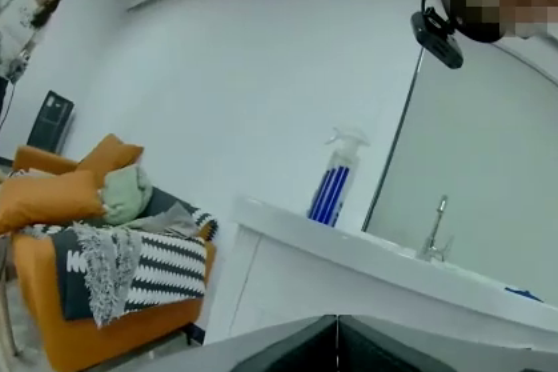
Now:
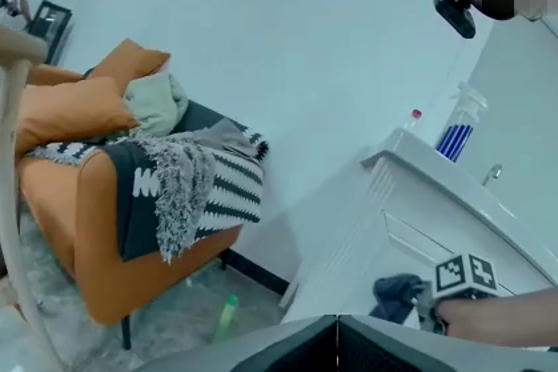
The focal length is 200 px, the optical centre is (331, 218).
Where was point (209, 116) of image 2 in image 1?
[169, 202]
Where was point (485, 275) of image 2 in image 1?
hidden
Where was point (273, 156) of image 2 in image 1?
[222, 234]
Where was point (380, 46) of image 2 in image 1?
[306, 113]
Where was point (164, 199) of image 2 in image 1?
[91, 275]
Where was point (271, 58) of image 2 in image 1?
[216, 144]
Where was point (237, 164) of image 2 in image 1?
[170, 245]
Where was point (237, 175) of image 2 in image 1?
[170, 254]
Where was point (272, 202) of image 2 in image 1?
[225, 277]
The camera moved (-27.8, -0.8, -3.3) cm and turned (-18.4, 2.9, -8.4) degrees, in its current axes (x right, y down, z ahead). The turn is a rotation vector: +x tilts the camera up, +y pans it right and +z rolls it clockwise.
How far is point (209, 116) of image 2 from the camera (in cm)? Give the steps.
Match in image 1: (169, 202)
Lens distortion: too large to triangulate
Depth by eye ≈ 76.3 cm
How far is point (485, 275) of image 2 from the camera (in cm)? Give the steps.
Match in image 1: hidden, so can't triangulate
Depth by eye ≈ 25.6 cm
